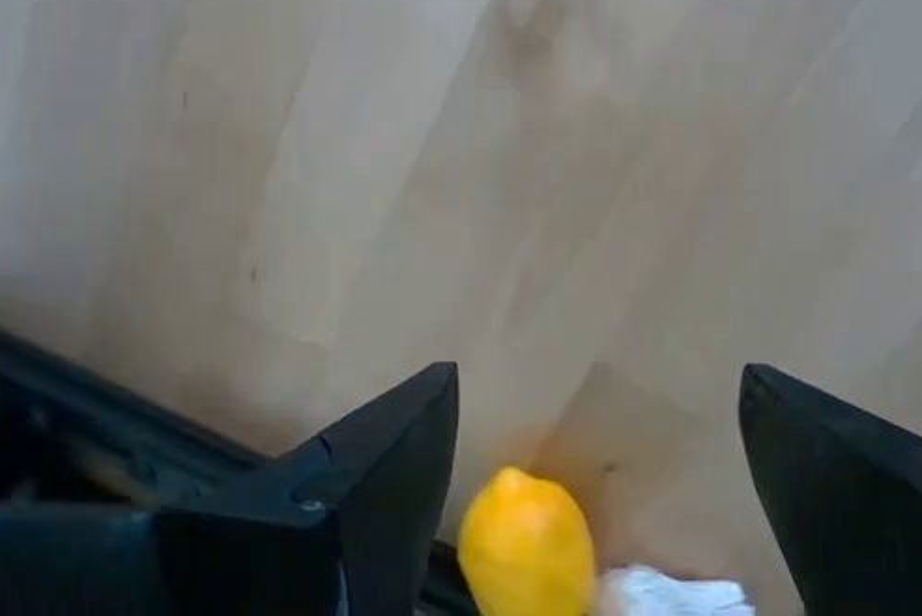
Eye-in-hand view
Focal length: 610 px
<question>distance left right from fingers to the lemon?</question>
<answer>left 1.0 centimeters</answer>
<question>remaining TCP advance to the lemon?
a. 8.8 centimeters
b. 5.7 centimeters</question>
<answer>a. 8.8 centimeters</answer>
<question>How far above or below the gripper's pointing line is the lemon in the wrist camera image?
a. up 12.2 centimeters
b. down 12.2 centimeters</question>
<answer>b. down 12.2 centimeters</answer>
